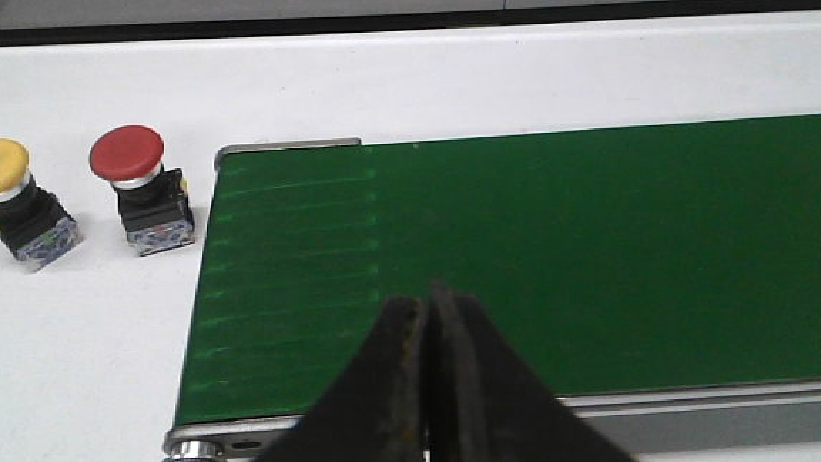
Find the depth of the red button. Answer in a sentence.
Looking through the camera, the red button is about 14.7 in away.
Determine whether the red button is narrower than 3 in. Answer yes or no.
yes
